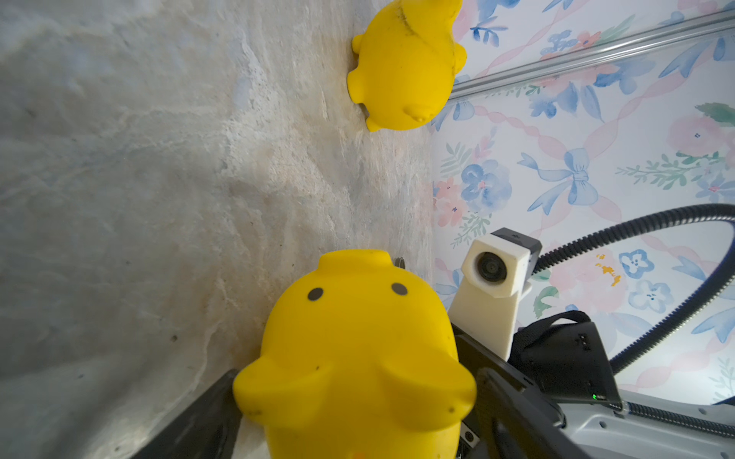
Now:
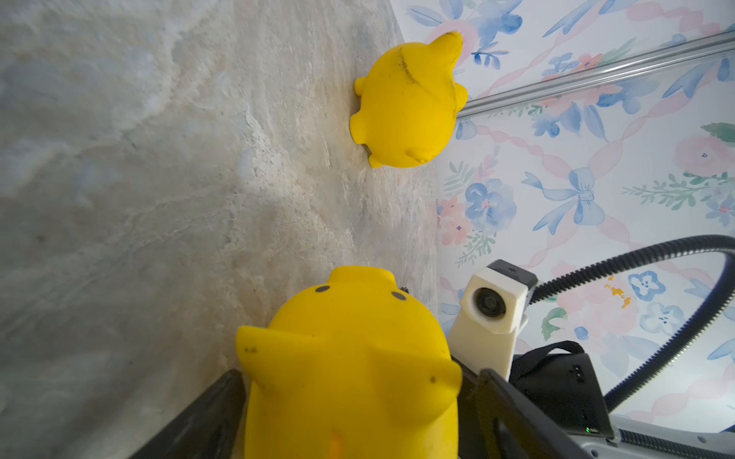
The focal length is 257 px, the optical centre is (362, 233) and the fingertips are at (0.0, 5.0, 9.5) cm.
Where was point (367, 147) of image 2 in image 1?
[364, 108]
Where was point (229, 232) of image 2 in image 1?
[225, 158]
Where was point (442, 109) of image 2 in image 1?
[441, 63]
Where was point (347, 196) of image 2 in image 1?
[344, 153]
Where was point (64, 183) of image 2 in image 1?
[54, 62]
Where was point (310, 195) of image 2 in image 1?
[307, 142]
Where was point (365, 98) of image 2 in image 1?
[362, 55]
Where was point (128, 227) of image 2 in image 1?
[122, 125]
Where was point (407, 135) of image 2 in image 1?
[406, 90]
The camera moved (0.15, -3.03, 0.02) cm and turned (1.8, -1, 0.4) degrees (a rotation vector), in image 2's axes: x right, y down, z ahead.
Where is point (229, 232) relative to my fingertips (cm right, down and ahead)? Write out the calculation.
In image 1: (225, 158)
Lens distortion: small
With the camera's turn undone = (225, 158) rotated by (-1.8, 1, -0.4) degrees = (231, 168)
Shift in y = 168 - 232 = -64 px
Pixels from centre = 168 - 233 = -65 px
Depth = (focal length * move down - pixels from centre * move ahead) / shift = (257 * (-3.03) - (-65) * 0.02) / (-64) = (-778.71 - (-1.3)) / (-64) = -777.41 / (-64) = 12.1 cm
Right of the camera = (x - centre x) * depth / focal length = (229 - 362) * 12.1 / 257 = -6.3 cm
Down from the camera = (y - centre y) * depth / focal length = (232 - 233) * 12.1 / 257 = 0.0 cm
From the fingertips = (right, down, depth) - fingertips = (-6.3, 0.0, 12.1) - (0.0, 5.0, 9.5) = (-6.3, -5.0, 2.6) cm
Between the fingers? no
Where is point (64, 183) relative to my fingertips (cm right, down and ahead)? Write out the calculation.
In image 1: (54, 62)
Lens distortion: small
With the camera's turn undone = (54, 62) rotated by (-1.8, 1, -0.4) degrees = (69, 79)
Shift in y = 79 - 183 = -104 px
Pixels from centre = 79 - 233 = -154 px
Depth = (focal length * move down - pixels from centre * move ahead) / shift = (257 * (-3.03) - (-154) * 0.02) / (-104) = (-778.71 - (-3.08)) / (-104) = -775.63 / (-104) = 7.5 cm
Right of the camera = (x - centre x) * depth / focal length = (64 - 362) * 7.5 / 257 = -8.7 cm
Down from the camera = (y - centre y) * depth / focal length = (183 - 233) * 7.5 / 257 = -1.5 cm
From the fingertips = (right, down, depth) - fingertips = (-8.7, -1.5, 7.5) - (0.0, 5.0, 9.5) = (-8.7, -6.5, -2.0) cm
Between the fingers? no
